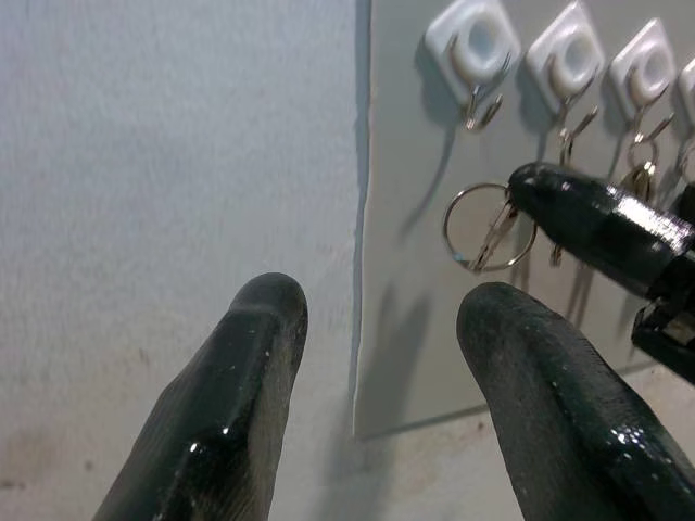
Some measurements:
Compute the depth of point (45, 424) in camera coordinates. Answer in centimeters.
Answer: 16.9 cm
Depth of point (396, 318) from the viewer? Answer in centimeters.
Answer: 21.7 cm
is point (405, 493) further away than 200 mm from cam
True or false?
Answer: true
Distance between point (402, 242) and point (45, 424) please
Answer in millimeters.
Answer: 163 mm
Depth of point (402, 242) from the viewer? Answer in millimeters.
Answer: 204 mm
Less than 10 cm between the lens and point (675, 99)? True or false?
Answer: false
